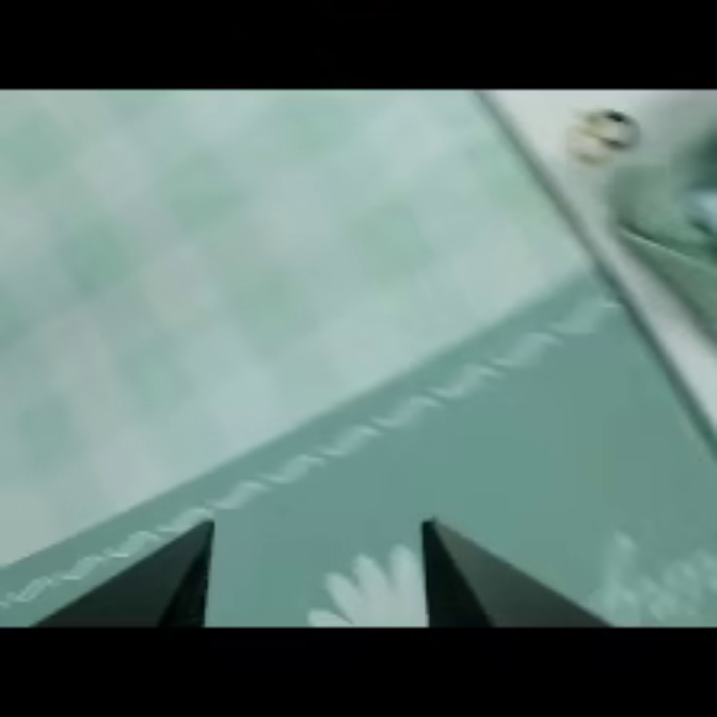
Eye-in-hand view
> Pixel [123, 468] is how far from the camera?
around 42.5 cm
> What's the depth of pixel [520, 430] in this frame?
around 37.9 cm
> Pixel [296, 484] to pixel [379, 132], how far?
around 20.3 cm
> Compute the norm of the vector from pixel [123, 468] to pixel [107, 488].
around 1.5 cm
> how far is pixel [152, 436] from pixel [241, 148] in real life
around 17.6 cm
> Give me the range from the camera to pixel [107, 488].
around 42.6 cm
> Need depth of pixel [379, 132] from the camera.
around 41.5 cm
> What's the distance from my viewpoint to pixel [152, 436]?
around 42.2 cm
